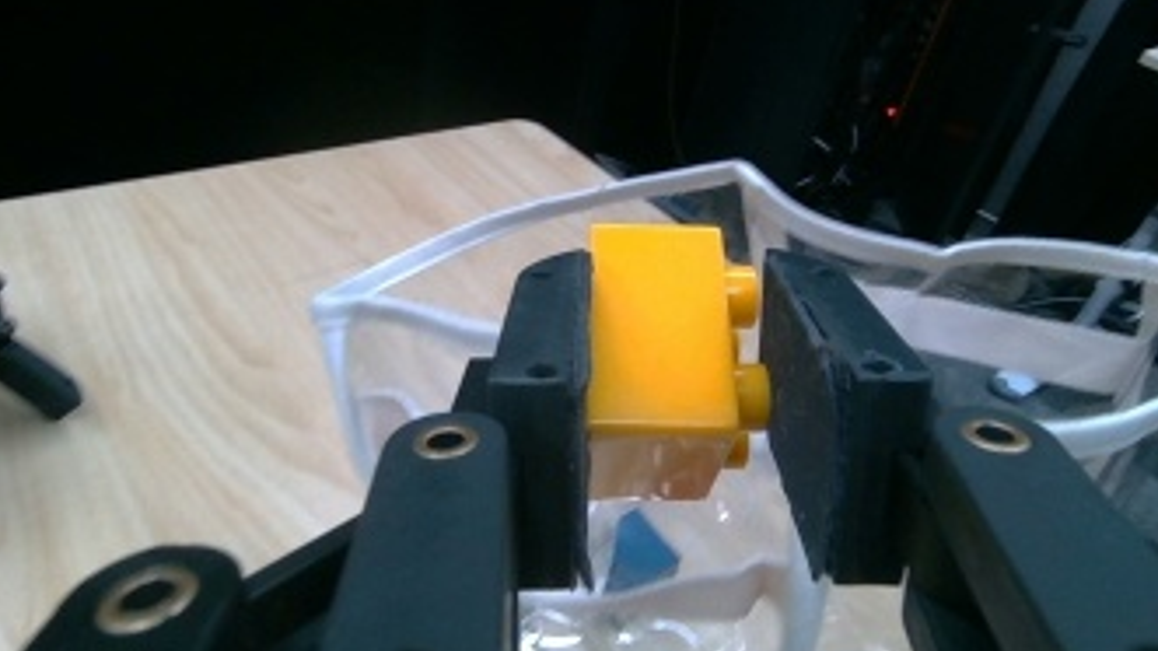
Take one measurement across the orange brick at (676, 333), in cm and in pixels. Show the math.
Real size ≈ 4.1 cm
Opposite edges: (676, 225), (676, 498)
Size in the image = 498 − 225 = 273 px
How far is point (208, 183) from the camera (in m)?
0.545
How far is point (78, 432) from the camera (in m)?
0.356
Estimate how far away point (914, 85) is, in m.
2.022
